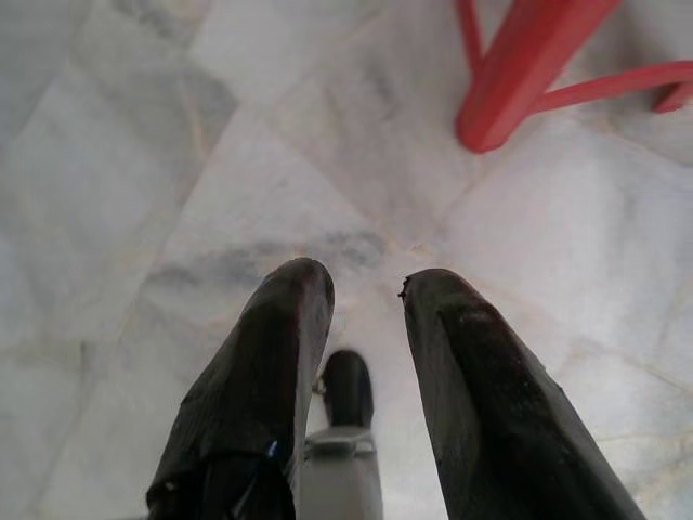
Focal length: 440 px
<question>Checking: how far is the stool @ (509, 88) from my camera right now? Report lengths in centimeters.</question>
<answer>Roughly 48.8 cm.</answer>
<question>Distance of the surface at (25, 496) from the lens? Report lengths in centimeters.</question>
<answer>Roughly 69.5 cm.</answer>
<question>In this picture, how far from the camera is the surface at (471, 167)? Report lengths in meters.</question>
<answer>Roughly 0.657 m.</answer>
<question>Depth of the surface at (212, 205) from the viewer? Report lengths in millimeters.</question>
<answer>Roughly 693 mm.</answer>
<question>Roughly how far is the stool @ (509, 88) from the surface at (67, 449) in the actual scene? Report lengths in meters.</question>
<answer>Roughly 0.825 m.</answer>
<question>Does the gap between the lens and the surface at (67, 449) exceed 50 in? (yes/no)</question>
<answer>No.</answer>
